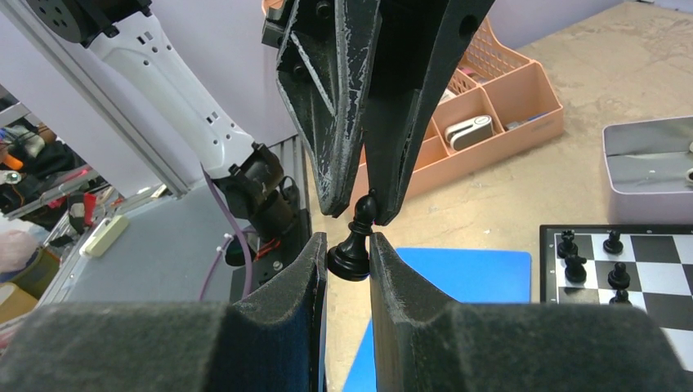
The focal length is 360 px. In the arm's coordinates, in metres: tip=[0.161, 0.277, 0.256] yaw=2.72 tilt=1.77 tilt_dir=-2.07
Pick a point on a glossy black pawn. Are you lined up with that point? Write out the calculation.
Glossy black pawn: pixel (353, 255)
Going straight down, the gripper lands at: (349, 238)
Error right in the image ≈ 0.004 m
Error up in the image ≈ -0.016 m
Image right, in the arm's axes = (cos(yaw), sin(yaw)) = (cos(2.72), sin(2.72)) = (-0.912, 0.409)
Image up, in the arm's axes = (-sin(yaw), cos(yaw)) = (-0.409, -0.912)
Move = error right × image right + error up × image up = 0.004 × (-0.912, 0.409) + (-0.016) × (-0.409, -0.912) = (0.003, 0.016) m
New position = tip + move = (0.161, 0.277) + (0.003, 0.016) = (0.164, 0.293) m
Length of the move = √(0.003² + 0.016²) = 0.016 m
Lined up (within 0.02 m)? 0.016 < 0.02, so yes
